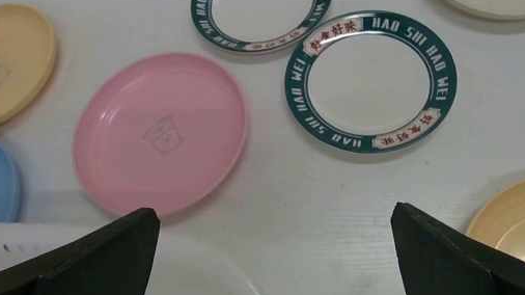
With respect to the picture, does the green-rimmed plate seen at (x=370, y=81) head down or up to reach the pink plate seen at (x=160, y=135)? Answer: down
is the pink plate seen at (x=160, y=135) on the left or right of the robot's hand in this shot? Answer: left
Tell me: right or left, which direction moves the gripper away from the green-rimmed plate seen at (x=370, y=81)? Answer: left
